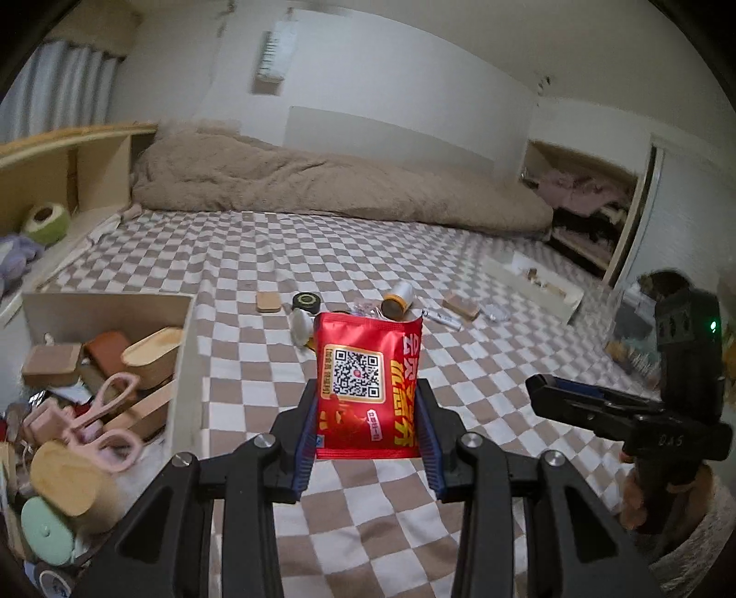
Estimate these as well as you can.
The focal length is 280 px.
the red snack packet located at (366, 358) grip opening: 4.0 centimetres
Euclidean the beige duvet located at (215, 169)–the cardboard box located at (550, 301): 109.7 centimetres
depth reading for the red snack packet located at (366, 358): 11.6 centimetres
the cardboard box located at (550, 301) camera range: 65.1 centimetres
